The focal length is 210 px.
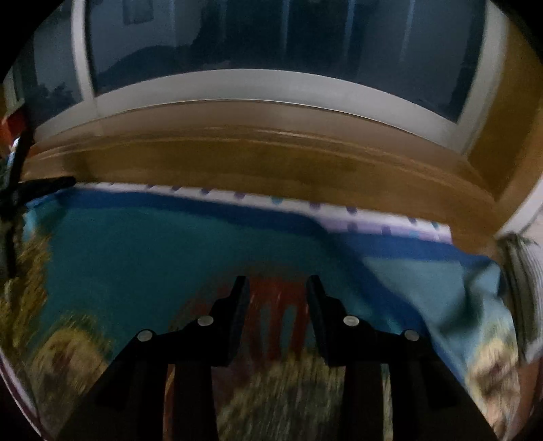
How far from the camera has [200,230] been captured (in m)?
0.205

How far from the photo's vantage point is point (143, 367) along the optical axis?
0.169 feet

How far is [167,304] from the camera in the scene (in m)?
0.156

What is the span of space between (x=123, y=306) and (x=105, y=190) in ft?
0.649

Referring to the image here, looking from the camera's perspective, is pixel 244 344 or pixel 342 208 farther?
pixel 342 208

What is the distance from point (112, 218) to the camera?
0.208 metres

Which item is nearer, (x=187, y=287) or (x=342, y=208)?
(x=187, y=287)

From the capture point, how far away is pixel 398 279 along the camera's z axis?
0.584ft

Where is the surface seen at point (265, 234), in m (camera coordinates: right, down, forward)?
(-0.007, 0.006, 0.205)

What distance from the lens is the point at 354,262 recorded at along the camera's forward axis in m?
0.190

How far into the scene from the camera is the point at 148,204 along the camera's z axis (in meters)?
0.223

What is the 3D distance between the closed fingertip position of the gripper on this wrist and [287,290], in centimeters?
4.6

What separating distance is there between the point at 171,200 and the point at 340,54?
286 millimetres

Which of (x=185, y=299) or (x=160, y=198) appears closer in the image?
(x=185, y=299)

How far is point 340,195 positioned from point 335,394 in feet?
0.653

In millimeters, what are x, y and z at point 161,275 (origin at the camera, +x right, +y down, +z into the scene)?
(-105, 45, 172)

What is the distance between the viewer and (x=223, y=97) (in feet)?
0.838

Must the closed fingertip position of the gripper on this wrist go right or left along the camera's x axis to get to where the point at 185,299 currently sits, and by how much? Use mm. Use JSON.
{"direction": "left", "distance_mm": 76}

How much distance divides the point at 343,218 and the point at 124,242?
0.816 ft

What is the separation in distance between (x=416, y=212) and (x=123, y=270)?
34.8cm

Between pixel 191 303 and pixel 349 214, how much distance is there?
189mm

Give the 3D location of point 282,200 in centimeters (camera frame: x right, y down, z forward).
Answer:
(1.0, -3.1, 23.5)

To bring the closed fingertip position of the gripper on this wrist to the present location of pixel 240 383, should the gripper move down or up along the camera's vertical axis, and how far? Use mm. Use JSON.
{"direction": "down", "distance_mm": 79}

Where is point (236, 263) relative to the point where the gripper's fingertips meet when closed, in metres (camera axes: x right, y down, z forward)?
(-0.035, -0.004, 0.056)

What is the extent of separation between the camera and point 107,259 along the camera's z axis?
6.90 inches
